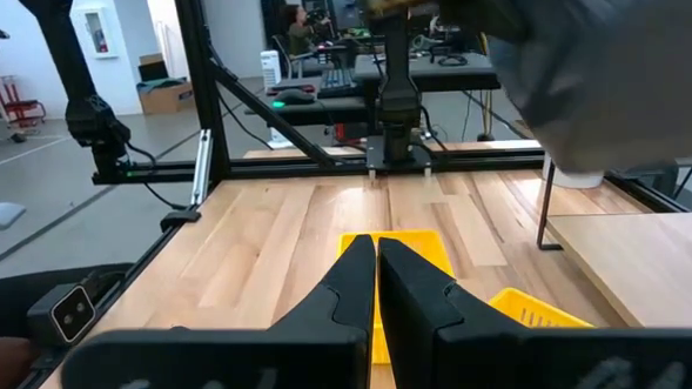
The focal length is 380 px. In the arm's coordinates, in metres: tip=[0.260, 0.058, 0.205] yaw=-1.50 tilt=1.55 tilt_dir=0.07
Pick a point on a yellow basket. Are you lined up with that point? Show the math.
Yellow basket: at (422, 240)
Where the gripper would land if lowered vertically: below the picture
Gap right in the picture ≈ 0.085 m
Gap up in the picture ≈ 0.360 m
Picture right, in the arm's axes = (cos(yaw), sin(yaw)) = (cos(-1.50), sin(-1.50)) = (0.071, -0.997)
Picture up, in the arm's axes = (-sin(yaw), cos(yaw)) = (0.997, 0.071)
Move = gap right · picture right + gap up · picture up = 0.085 · (0.071, -0.997) + 0.360 · (0.997, 0.071) = (0.365, -0.059) m
Goal = tip + move = (0.260, 0.058) + (0.365, -0.059) = (0.625, -0.001) m
Distance to move = √(0.365² + (-0.059)²) = 0.370 m
Lined up (within 0.02 m)? 0.370 ≥ 0.02, so no
